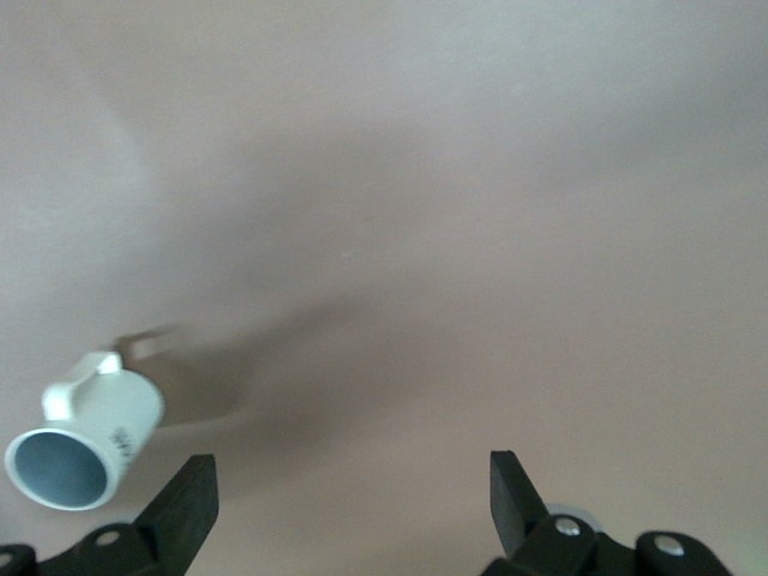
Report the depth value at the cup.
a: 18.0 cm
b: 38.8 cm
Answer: b: 38.8 cm
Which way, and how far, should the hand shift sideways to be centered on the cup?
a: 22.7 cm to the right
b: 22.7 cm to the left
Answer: b: 22.7 cm to the left
